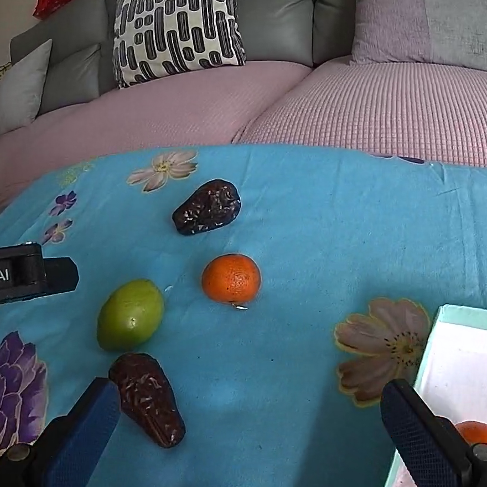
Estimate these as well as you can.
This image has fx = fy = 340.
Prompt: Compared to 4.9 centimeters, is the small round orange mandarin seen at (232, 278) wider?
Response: no

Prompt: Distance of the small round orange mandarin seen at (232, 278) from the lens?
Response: 19.7 centimeters

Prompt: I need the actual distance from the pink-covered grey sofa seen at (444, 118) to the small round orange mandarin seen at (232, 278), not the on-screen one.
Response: 34.5 centimeters

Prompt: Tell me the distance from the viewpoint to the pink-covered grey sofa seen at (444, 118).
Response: 32.5 centimeters

